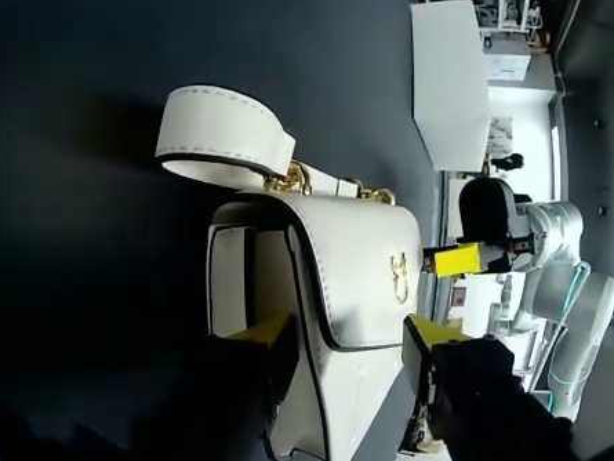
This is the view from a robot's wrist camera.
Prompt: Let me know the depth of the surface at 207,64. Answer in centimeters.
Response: About 10.9 centimeters.

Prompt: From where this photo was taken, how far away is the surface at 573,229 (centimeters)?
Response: About 32.2 centimeters.

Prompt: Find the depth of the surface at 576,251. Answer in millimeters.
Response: About 324 millimeters.

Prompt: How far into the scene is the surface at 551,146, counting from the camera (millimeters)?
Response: About 3818 millimeters.

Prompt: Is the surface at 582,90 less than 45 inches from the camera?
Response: No.

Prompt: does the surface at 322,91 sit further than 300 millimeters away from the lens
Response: No.

